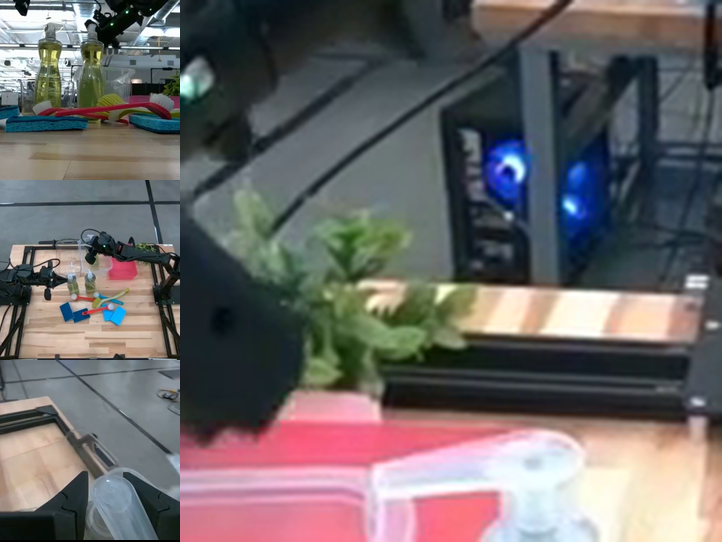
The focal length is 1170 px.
<question>I need to know which is nearer the camera, the spot at column 587, row 73 or the spot at column 189, row 102.</question>
<answer>the spot at column 189, row 102</answer>
<question>Say how far the spot at column 580, row 202 is from the spot at column 386, row 295. (Unit: meters)</question>
<answer>about 1.7 m</answer>
<question>Let me know the depth of the spot at column 641, row 210. (Unit: meters)</question>
<answer>about 2.5 m</answer>
<question>Along the viewing direction, how far away is the spot at column 386, row 295, in meters?</question>
<answer>about 0.6 m</answer>
<question>How much distance separates the camera from the spot at column 612, row 145, in meters?</question>
<answer>about 2.6 m</answer>
<question>the camera and the spot at column 648, row 177 less than 2 m apart?</question>
<answer>no</answer>
<question>Is the spot at column 580, row 202 out past 4.2 m from the camera?</question>
<answer>no</answer>
